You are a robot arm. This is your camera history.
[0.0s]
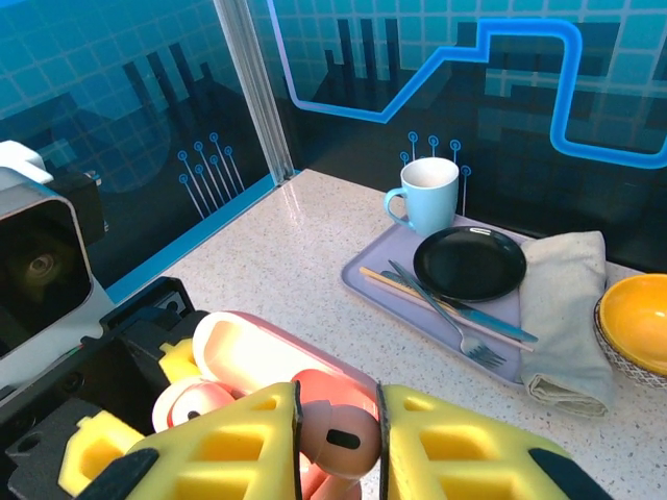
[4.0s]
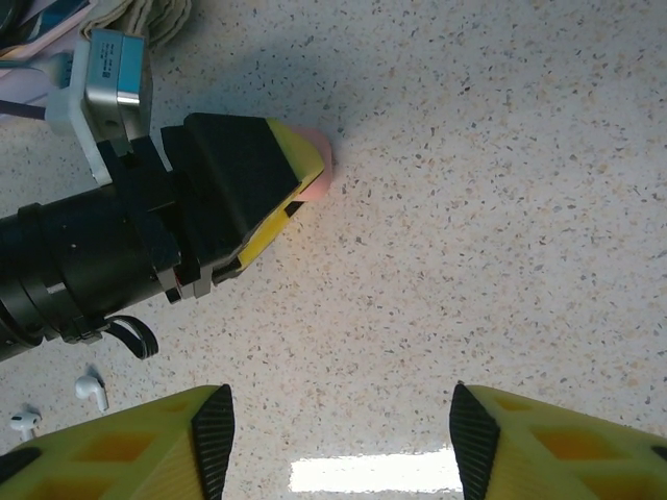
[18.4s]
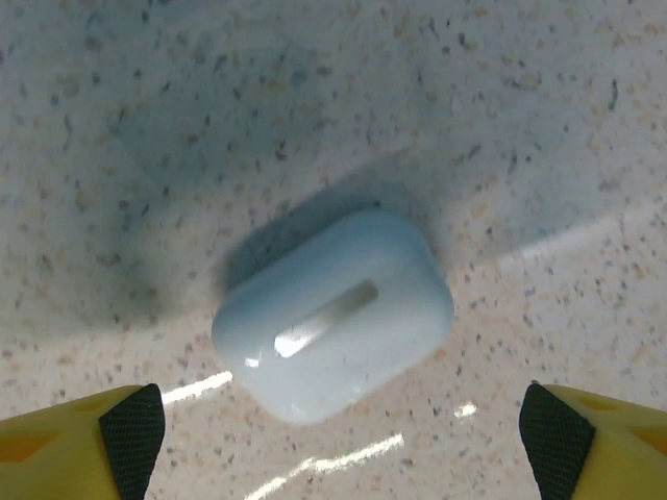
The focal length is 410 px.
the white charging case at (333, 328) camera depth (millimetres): 100
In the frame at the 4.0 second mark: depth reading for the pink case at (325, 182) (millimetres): 238
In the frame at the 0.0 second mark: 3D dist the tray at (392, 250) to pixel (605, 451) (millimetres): 360
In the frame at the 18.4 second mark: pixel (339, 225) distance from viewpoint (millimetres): 102
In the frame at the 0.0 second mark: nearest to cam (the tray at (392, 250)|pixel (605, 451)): pixel (605, 451)
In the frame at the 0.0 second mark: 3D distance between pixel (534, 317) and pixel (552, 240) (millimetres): 122
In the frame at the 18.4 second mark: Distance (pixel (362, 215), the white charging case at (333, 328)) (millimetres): 30
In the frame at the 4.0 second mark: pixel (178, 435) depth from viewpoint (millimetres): 66
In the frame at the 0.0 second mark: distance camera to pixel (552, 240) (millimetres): 545
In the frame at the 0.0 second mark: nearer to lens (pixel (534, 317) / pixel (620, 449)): pixel (620, 449)
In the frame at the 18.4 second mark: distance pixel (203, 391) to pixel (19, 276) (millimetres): 57
